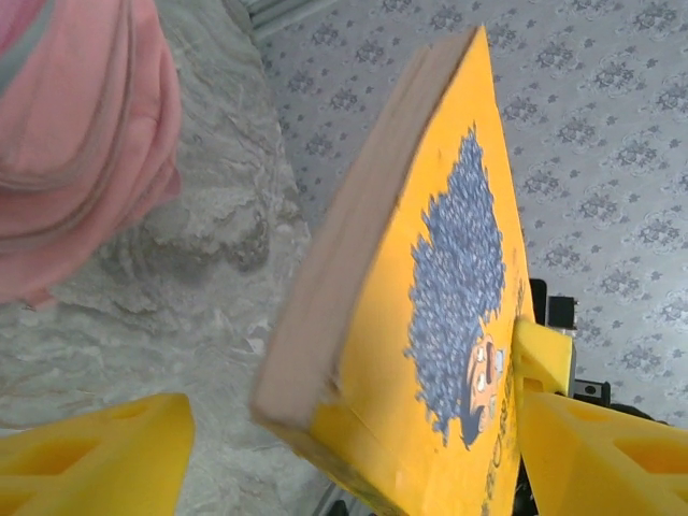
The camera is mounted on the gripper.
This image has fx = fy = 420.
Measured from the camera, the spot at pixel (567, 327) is 29.3 cm away.
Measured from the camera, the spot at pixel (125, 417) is 7.8 cm away.
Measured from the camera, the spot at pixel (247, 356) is 43.9 cm away.
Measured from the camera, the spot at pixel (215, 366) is 38.9 cm away.
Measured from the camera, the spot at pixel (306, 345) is 7.2 cm away.
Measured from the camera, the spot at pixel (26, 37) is 16.8 cm away.
